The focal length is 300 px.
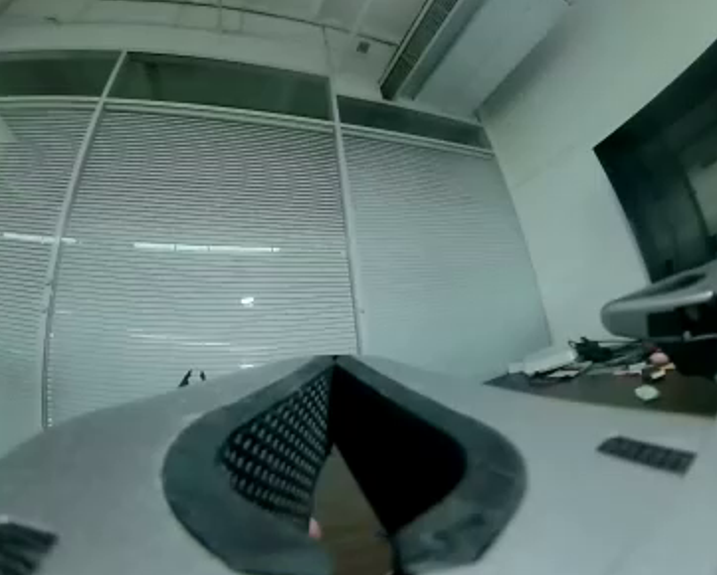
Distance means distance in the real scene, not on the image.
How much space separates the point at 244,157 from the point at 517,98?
1975mm

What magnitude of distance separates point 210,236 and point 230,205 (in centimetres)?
17.5

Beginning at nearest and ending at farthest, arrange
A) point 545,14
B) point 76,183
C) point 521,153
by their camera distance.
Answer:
point 76,183 → point 545,14 → point 521,153

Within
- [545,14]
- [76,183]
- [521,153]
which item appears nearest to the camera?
[76,183]

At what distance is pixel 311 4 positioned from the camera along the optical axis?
154.0cm

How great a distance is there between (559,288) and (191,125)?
7.574 ft

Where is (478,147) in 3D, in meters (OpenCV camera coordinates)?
(0.925, -1.002, 2.007)

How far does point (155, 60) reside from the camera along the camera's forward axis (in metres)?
1.153

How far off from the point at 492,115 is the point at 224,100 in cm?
199.8

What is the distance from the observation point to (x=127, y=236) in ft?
3.343

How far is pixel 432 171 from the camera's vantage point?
5.718ft

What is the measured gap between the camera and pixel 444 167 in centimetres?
179.4

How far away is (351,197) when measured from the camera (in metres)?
1.481

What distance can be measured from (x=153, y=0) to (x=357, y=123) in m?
1.763

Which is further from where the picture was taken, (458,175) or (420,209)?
(458,175)

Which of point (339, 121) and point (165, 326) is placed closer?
point (165, 326)

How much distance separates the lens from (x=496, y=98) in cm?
195.6

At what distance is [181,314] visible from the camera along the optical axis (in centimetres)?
107.6

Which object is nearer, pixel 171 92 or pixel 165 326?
pixel 165 326

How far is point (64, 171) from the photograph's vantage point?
2.981 feet

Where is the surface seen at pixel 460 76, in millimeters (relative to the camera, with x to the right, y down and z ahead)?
(727, -1366, 1632)

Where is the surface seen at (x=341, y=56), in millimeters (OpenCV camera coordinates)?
(-91, -1570, 1648)

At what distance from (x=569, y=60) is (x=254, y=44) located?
6.870 ft
